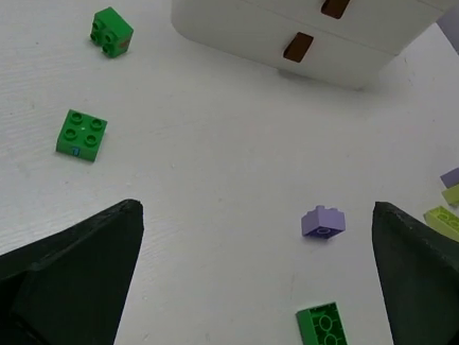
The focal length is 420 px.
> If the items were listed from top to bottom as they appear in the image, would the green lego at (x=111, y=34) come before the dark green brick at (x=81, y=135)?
Yes.
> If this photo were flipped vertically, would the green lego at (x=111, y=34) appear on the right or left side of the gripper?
Left.
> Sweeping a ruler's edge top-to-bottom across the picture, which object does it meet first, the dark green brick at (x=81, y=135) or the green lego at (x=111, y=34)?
The green lego.
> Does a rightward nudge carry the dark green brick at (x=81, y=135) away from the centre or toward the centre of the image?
Toward the centre.
